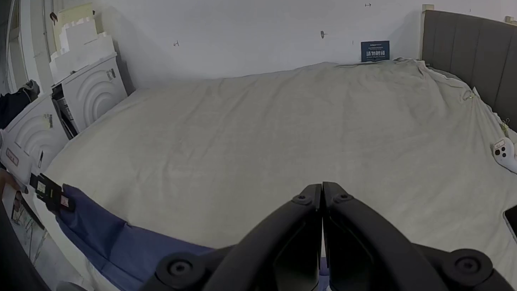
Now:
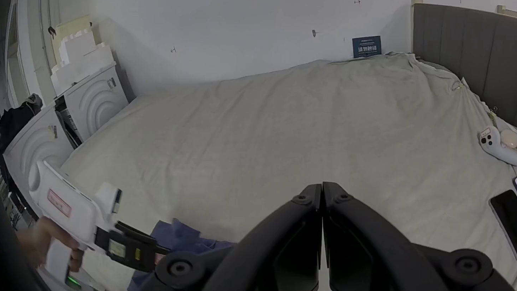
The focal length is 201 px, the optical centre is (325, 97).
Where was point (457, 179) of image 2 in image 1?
[472, 191]
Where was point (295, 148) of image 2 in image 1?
[305, 153]
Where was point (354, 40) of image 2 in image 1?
[362, 44]
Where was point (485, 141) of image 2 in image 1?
[499, 152]
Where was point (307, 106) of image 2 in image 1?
[316, 109]
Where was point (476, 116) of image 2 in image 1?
[489, 127]
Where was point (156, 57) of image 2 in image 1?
[159, 50]
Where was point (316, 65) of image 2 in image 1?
[324, 67]
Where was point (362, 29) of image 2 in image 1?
[370, 34]
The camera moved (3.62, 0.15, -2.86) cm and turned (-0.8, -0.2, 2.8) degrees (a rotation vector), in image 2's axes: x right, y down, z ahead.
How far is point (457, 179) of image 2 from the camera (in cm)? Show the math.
Match in image 1: (472, 191)
Lens distortion: too large to triangulate
Depth by eye ≈ 35.0 cm
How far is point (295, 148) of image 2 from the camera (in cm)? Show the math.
Match in image 1: (305, 153)
Lens distortion: small
Without the rotation = (305, 153) rotated by (0.8, 0.2, -2.8) degrees = (308, 151)
Parallax in x = 308 − 295 = 13 px
Pixels from centre = 308 − 325 = -17 px
Depth = (focal length × move right − pixels from centre × move ahead) / parallax = (201 × 3.62 − (-17) × (-2.86)) / 13 = (727.62 − 48.62) / 13 = 679 / 13 = 52.2 cm
